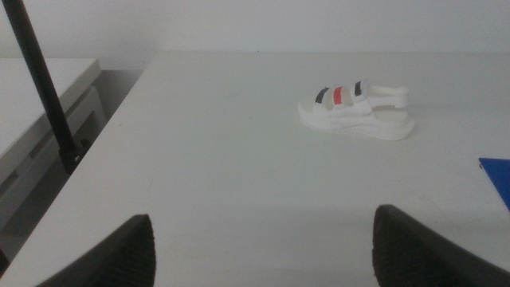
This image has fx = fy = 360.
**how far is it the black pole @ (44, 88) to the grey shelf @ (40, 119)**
Approximately 0.047 meters.

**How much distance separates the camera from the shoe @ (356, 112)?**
About 0.414 meters.

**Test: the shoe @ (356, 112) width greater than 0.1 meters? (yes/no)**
No.

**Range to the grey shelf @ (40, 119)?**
Estimated at 0.440 meters.

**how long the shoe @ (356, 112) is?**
I'd say 0.107 meters.

